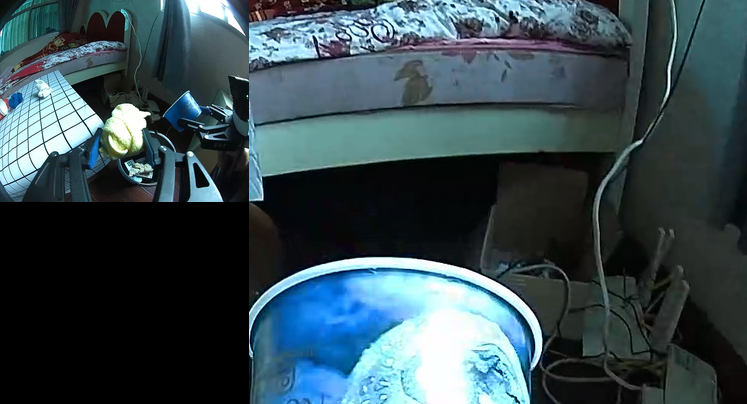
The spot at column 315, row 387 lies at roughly 0.080 metres from the camera.
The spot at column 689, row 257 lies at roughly 0.832 metres from the camera.
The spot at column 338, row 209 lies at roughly 1.075 metres from the camera.
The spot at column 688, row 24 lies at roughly 0.766 metres from the camera.
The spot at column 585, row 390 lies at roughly 0.688 metres from the camera.
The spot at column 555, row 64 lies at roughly 0.827 metres from the camera.
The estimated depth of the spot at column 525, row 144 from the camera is 0.892 metres.
